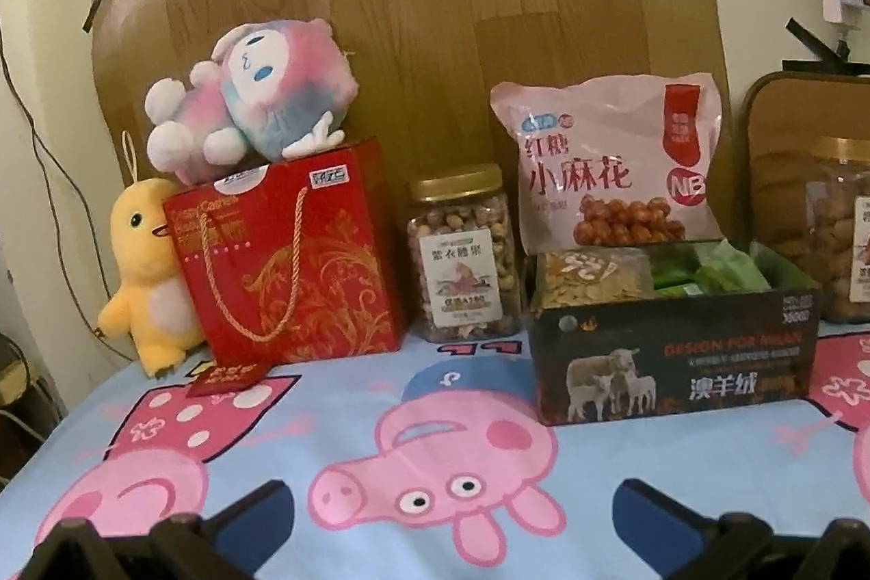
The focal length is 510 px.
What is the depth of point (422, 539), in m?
0.26
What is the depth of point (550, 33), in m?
0.42
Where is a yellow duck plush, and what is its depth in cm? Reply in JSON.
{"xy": [148, 308], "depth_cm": 47.7}
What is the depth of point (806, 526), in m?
0.21
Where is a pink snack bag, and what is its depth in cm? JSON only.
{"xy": [627, 138], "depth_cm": 42.5}
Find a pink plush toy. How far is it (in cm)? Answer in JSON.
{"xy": [194, 141], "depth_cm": 39.2}
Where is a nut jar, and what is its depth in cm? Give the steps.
Pixel: (460, 224)
Endpoints: (456, 168), (470, 339)
Apparent size = √((470 − 456)² + (339 − 168)²) = 172 px
True size ≈ 15.3 cm
Depth = focal length × true size / apparent size = 510 × 15.3 / 172 = 45.4 cm
